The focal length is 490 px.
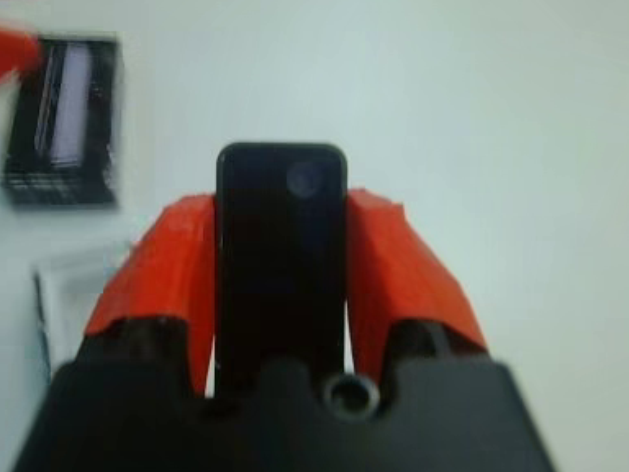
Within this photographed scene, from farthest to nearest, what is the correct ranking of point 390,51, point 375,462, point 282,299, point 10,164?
point 390,51 > point 10,164 > point 282,299 > point 375,462

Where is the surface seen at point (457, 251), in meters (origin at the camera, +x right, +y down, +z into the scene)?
(0.084, 0.009, 0.297)

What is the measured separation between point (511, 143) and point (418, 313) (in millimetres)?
312

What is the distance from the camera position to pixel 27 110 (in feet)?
0.821

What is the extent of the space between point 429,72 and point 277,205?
0.304 m

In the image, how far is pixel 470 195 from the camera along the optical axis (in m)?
0.322

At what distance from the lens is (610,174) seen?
0.355 meters

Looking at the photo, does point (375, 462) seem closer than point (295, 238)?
Yes

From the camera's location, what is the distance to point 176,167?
0.936 feet

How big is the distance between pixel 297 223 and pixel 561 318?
0.232m

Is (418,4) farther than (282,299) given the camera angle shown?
Yes

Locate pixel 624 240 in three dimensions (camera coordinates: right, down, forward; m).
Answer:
(0.197, 0.003, 0.327)

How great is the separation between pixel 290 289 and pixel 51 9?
1.087ft

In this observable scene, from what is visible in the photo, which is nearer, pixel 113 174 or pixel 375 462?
pixel 375 462

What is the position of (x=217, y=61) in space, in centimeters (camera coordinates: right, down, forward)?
(-6.8, -12.2, 33.9)

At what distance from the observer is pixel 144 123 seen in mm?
297

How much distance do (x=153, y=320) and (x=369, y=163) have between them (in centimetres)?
26.1

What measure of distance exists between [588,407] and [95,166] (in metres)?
0.283

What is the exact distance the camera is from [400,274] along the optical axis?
0.084 meters

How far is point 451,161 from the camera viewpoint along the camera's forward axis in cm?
33.4

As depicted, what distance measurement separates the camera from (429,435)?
55 millimetres

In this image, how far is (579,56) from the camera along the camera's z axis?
0.423 metres

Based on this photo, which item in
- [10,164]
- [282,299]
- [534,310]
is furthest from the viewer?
[534,310]
